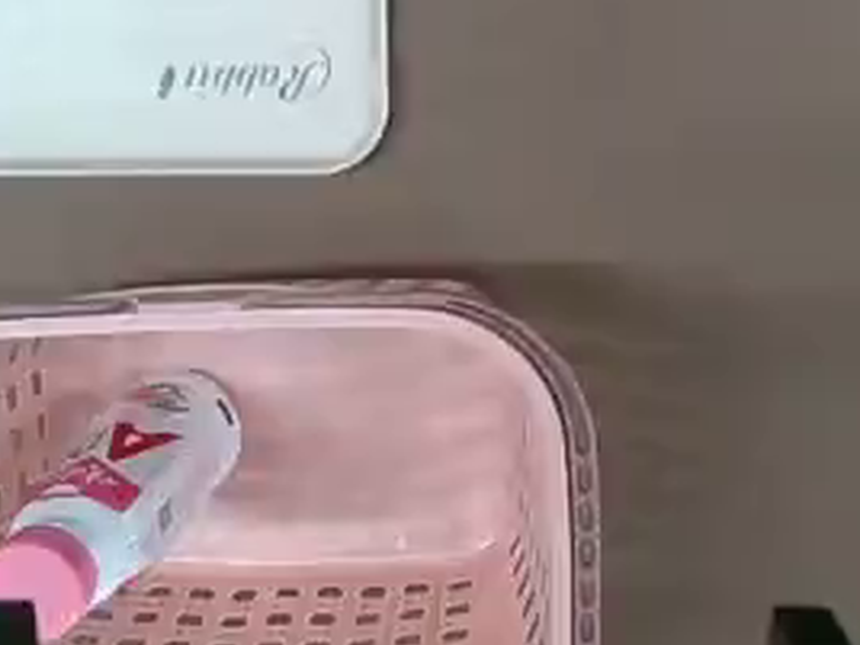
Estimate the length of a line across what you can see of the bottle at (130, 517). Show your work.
True size ≈ 5.5 cm
Edges: (67, 463), (169, 551)
Apparent size = √((169 − 67)² + (551 − 463)²) = 135 px
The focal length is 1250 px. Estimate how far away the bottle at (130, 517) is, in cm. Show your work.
Depth = focal length × true size ÷ apparent size = 1250 × 5.5 ÷ 135 = 50.9 cm
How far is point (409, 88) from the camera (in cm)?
61.6
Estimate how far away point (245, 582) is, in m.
0.636
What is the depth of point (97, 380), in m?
0.640
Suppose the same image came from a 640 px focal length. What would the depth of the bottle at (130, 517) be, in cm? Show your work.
Depth = focal length × true size ÷ apparent size = 640 × 5.5 ÷ 135 = 26.1 cm
